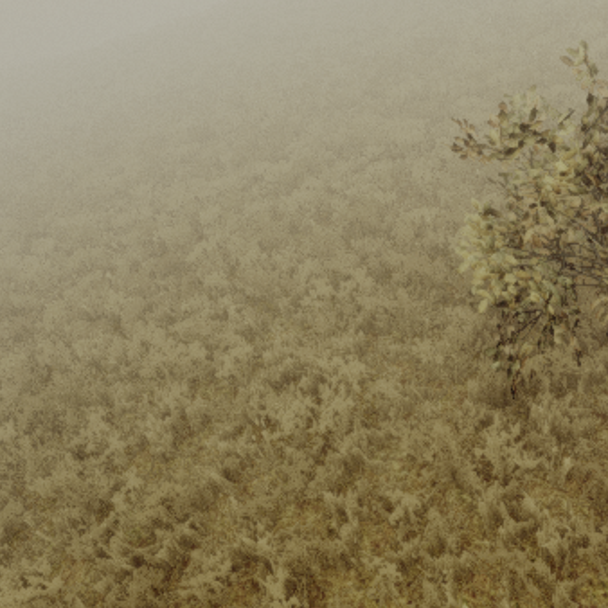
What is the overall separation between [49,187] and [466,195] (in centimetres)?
1168

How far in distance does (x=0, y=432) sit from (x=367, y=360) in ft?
15.1

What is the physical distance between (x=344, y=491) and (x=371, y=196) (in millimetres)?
4836

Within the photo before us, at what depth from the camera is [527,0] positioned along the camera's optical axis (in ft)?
49.9

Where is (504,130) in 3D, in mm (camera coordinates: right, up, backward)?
(1785, 1564, -5070)

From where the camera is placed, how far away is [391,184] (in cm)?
973

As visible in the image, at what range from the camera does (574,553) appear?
466 cm

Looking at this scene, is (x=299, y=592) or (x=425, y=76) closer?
(x=299, y=592)

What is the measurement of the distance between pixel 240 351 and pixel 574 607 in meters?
4.19

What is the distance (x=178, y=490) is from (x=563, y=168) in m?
4.39

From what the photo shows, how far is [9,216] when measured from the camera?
15426 millimetres

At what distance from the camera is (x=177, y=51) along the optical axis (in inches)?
1077

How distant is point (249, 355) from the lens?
7.14m

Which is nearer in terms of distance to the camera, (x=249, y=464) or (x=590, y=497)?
(x=590, y=497)

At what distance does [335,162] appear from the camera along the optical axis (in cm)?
1079

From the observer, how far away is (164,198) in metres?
12.1

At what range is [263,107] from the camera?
50.7 feet

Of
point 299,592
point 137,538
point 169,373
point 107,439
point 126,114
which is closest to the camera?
point 299,592

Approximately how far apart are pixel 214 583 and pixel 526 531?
260cm

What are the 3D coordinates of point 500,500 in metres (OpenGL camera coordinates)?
(1.67, -1.65, -5.04)

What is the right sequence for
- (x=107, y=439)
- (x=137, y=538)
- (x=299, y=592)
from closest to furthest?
(x=299, y=592)
(x=137, y=538)
(x=107, y=439)

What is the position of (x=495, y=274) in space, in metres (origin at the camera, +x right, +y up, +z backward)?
(1.77, 0.29, -5.34)
